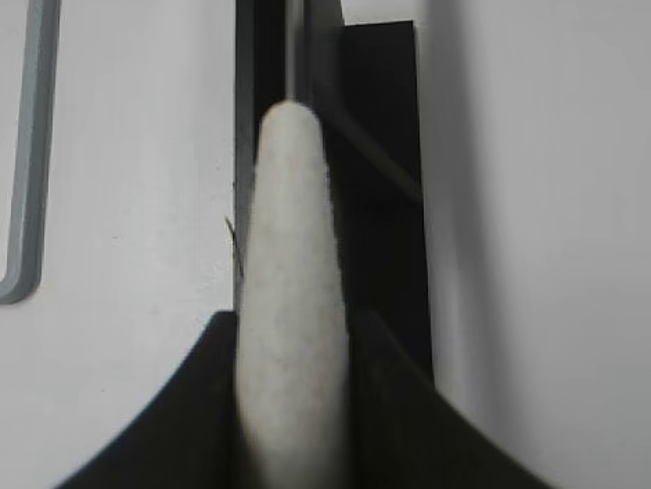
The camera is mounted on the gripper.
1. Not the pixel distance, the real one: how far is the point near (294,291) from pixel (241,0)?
Approximately 10.2 centimetres.
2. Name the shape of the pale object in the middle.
Long and tapered, with a rounded tip
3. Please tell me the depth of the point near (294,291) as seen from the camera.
Around 9.7 centimetres.
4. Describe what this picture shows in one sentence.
A pale, rough-textured tapered object with a thin rod at its tip extends up from the bottom of the view, in front of a black rectangular strip between light grey surfaces.
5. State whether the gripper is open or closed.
Can't tell from this view
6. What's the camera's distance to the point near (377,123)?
I'd estimate 28.5 centimetres.
